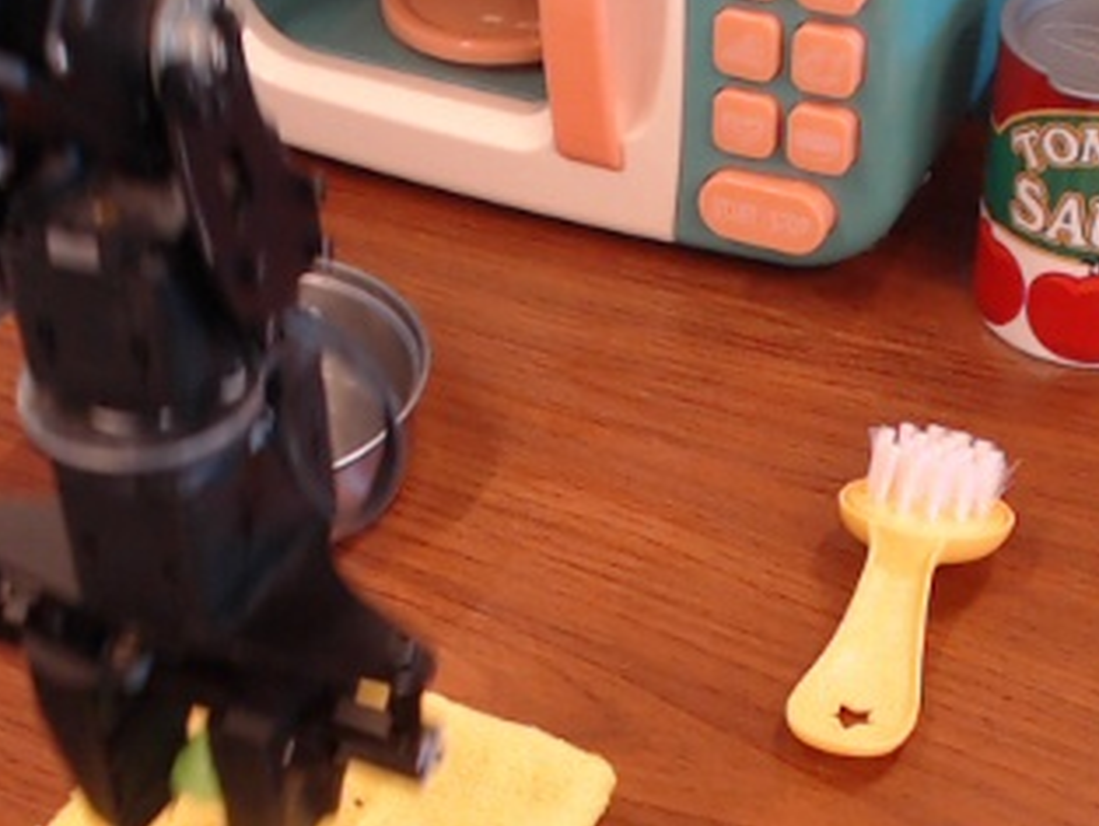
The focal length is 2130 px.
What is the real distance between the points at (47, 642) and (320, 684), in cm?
5.3
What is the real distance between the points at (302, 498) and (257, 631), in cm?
2.8
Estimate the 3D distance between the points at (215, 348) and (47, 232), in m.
0.033
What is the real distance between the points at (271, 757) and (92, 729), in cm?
4.3
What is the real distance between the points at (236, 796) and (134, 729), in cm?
3.5
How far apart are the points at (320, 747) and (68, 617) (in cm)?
5.4
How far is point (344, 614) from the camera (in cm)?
37.8
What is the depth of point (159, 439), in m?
0.340
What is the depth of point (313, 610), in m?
0.379
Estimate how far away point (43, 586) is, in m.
0.384
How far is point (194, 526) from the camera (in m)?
0.354
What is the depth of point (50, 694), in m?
0.398
